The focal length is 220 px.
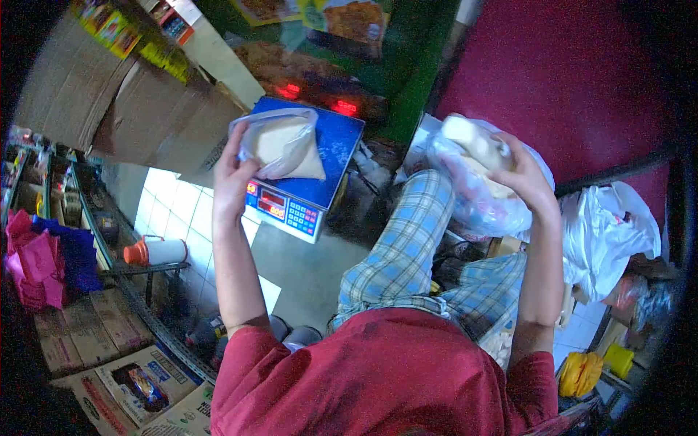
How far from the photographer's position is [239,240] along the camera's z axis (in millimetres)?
310

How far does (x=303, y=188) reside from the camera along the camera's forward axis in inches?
19.02

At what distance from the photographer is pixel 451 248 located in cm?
77.1

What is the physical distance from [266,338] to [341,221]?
0.62 meters

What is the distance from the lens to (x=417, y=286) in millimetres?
428

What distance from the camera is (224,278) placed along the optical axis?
0.30 meters

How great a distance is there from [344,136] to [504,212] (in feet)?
1.51

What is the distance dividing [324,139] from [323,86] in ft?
0.79

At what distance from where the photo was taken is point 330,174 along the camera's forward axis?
48.3 centimetres

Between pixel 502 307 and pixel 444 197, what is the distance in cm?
30.7

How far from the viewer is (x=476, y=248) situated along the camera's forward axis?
744 millimetres

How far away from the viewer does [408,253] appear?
40.6cm

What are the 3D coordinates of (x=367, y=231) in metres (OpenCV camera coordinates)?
(0.103, 0.077, 0.865)

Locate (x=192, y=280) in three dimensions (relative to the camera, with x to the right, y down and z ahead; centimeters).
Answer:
(-77.0, 35.6, 92.6)

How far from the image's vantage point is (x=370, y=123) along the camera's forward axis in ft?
2.15

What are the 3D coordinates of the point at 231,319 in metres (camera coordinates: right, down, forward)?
(-0.180, 0.177, 0.303)

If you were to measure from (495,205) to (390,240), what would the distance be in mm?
325
